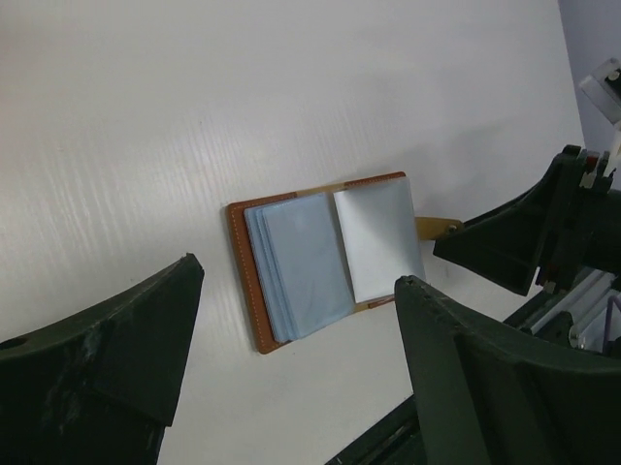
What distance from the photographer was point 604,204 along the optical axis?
0.24 meters

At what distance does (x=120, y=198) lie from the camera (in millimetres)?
218

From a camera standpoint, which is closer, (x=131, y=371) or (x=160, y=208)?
(x=131, y=371)

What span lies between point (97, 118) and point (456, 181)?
0.33 meters

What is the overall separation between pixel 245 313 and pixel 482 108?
1.164 feet

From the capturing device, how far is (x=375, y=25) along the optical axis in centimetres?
34.1

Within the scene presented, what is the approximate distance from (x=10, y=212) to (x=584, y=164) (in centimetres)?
33.1

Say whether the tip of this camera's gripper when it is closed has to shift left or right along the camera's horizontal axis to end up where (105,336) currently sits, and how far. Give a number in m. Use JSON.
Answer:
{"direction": "left", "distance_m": 0.041}

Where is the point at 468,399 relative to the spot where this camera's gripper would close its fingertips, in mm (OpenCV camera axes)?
(40, 17, -66)

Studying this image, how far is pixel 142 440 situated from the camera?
0.10 meters

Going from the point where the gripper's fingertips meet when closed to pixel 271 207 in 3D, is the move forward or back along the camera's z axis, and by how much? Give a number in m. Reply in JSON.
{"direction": "forward", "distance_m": 0.109}

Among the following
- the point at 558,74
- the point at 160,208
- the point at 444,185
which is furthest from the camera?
the point at 558,74

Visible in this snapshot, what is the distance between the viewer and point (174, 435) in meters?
0.23

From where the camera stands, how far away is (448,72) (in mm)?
398

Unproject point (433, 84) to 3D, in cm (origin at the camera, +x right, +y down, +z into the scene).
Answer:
(12.1, -15.4, 38.2)

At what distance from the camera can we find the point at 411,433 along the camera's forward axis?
1.118 feet

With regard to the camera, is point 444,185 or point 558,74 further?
point 558,74

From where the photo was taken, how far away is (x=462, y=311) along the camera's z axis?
0.333ft

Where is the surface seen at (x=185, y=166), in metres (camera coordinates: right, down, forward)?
(-0.080, -0.045, 0.240)

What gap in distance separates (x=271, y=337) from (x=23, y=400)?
0.20 metres

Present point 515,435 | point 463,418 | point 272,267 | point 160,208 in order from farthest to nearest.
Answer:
1. point 272,267
2. point 160,208
3. point 463,418
4. point 515,435

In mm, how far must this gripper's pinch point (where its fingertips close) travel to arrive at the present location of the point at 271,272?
108

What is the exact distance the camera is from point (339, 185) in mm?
299

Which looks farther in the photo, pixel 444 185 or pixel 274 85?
pixel 444 185

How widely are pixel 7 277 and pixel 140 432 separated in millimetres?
140

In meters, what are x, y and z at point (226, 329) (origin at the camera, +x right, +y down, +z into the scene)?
(-0.057, 0.061, 0.248)

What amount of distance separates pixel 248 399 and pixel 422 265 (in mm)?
168
